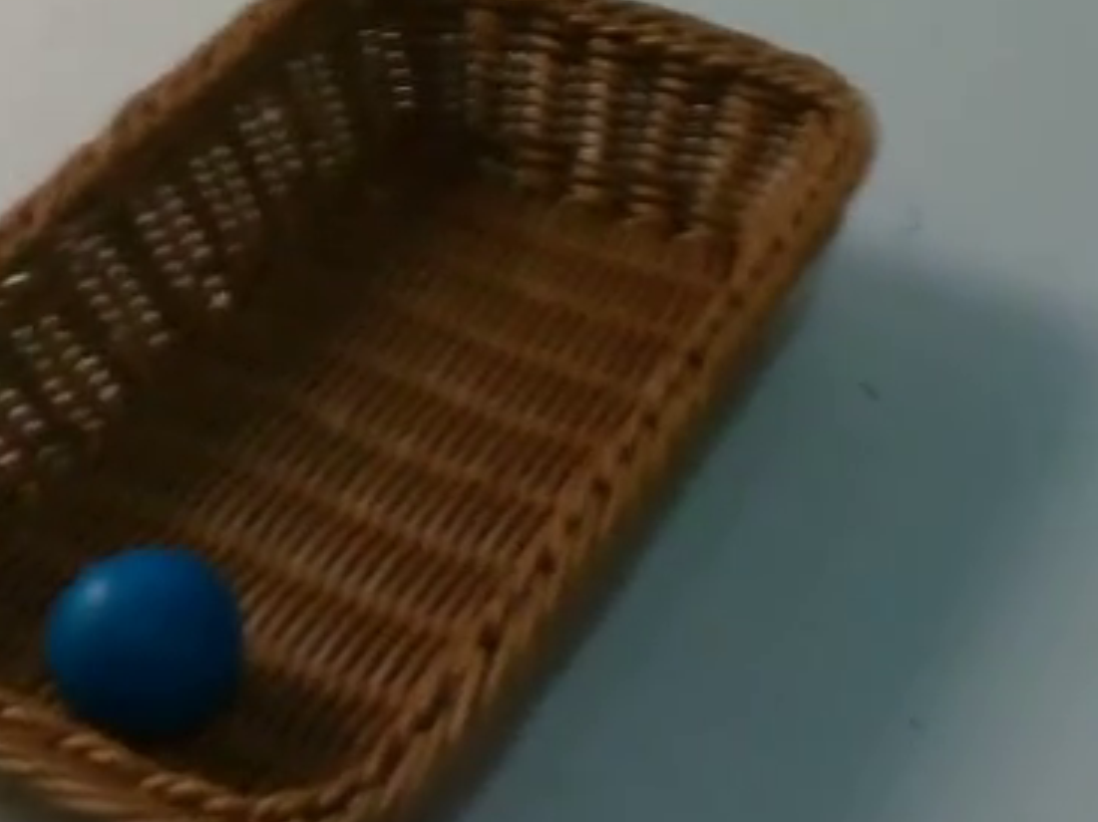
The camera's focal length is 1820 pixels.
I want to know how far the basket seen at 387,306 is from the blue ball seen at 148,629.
roughly 16 cm

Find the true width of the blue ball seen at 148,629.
roughly 4 cm

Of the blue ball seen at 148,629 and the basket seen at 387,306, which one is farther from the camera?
the basket

